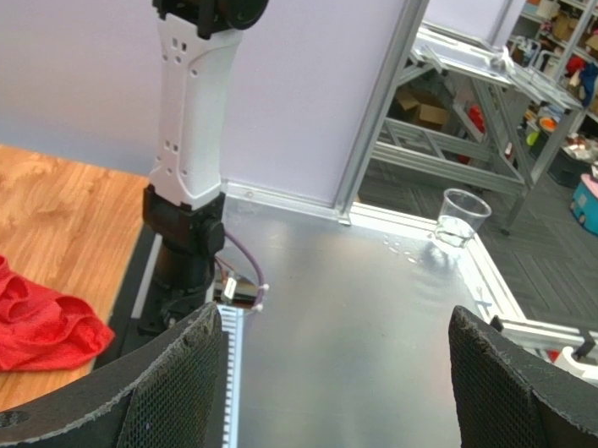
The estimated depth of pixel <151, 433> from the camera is 0.09 m.
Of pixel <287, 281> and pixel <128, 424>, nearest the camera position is pixel <128, 424>.
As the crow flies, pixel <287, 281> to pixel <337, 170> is 0.27 m.
